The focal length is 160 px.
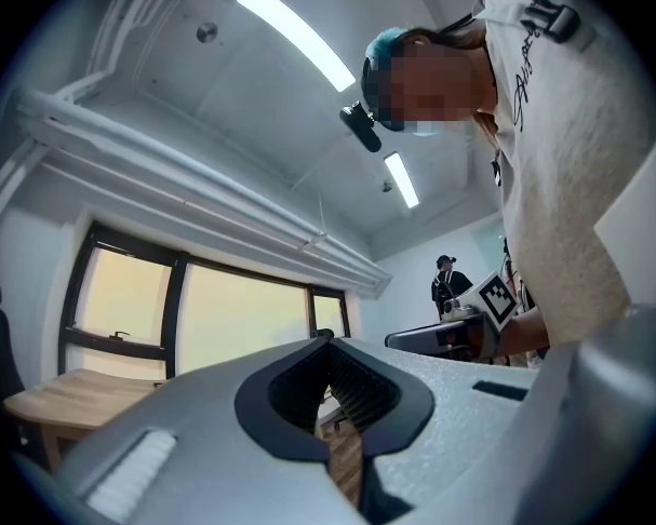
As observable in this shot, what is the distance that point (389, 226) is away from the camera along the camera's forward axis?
12.652ft

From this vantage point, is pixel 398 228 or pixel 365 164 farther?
pixel 398 228

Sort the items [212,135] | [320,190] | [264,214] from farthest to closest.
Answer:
[320,190] > [212,135] > [264,214]

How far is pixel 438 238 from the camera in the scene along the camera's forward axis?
119.26 inches

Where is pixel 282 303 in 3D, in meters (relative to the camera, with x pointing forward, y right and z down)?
(2.033, -0.583, 0.524)

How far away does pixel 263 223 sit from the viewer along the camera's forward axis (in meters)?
1.37

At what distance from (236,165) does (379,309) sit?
3.65m

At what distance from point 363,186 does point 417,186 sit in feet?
3.73

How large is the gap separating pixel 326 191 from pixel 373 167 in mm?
876

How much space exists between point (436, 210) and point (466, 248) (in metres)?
1.10

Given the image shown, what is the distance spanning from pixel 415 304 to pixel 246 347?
3018mm

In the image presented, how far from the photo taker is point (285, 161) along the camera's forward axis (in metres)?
2.09

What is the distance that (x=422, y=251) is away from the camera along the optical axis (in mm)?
3208

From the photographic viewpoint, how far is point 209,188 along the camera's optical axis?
0.93 metres

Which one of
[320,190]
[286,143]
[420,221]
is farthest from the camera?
[420,221]

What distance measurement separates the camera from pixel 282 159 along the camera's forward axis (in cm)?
204.7

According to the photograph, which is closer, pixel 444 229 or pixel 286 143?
pixel 286 143

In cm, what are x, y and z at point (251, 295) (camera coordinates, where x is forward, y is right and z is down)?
(173.1, -86.5, 37.6)

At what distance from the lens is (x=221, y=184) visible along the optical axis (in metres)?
0.91

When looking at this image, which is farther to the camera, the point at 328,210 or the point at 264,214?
the point at 328,210

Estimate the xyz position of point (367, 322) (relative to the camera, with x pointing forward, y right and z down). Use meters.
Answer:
(2.923, 0.747, 1.127)

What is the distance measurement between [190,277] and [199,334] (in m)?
0.54

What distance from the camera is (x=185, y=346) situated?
1.04 m
